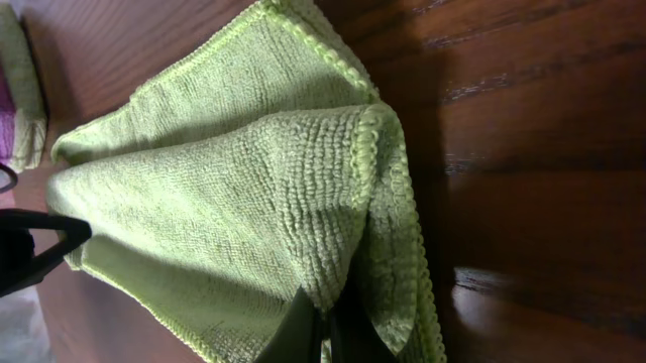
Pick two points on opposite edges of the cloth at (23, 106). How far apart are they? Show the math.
Actual span ≈ 15.9 cm
Edges: (22, 32), (24, 168)
Span in the image = √((24 - 22)² + (168 - 32)²) = 136 px
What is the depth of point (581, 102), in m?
0.054
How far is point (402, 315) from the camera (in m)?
0.078
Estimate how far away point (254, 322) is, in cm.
12.0
